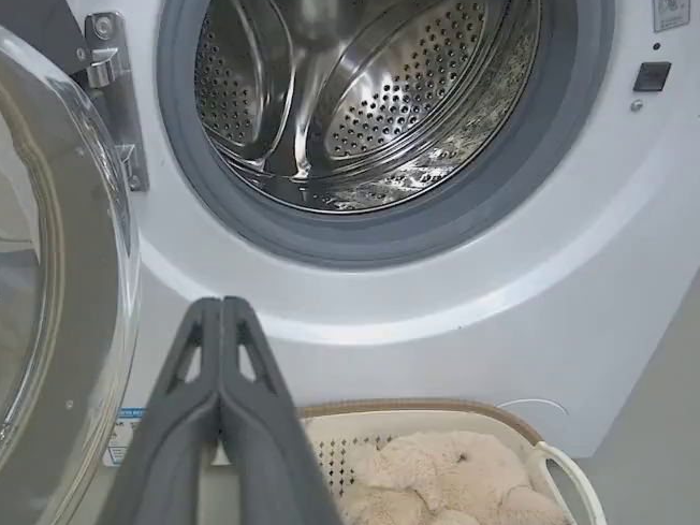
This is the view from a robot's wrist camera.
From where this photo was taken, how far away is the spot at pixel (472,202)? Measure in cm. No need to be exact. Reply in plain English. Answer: The depth of the spot at pixel (472,202) is 51 centimetres.
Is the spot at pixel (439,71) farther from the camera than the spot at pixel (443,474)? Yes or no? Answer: yes
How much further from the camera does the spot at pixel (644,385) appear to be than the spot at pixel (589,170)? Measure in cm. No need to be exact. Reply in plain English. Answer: In this image, the spot at pixel (644,385) is behind the spot at pixel (589,170) by roughly 37 centimetres.
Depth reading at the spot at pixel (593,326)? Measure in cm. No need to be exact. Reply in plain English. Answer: The spot at pixel (593,326) lies at roughly 58 centimetres from the camera.
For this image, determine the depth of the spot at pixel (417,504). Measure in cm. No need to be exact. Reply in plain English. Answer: In this image, the depth of the spot at pixel (417,504) is roughly 53 centimetres.
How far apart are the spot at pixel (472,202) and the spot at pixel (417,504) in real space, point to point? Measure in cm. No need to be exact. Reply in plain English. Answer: A straight line from the spot at pixel (472,202) to the spot at pixel (417,504) would be 30 centimetres long.
